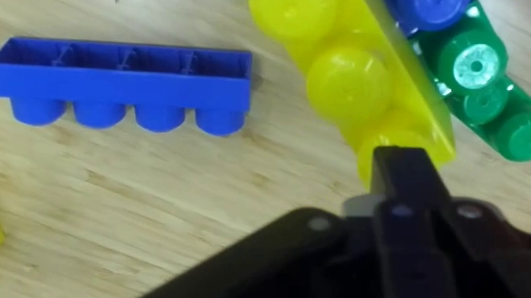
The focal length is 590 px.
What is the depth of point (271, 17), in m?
0.179
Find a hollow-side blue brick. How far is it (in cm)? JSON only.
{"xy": [118, 81], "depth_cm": 30.1}
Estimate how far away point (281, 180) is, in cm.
35.5
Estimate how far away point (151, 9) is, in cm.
31.1
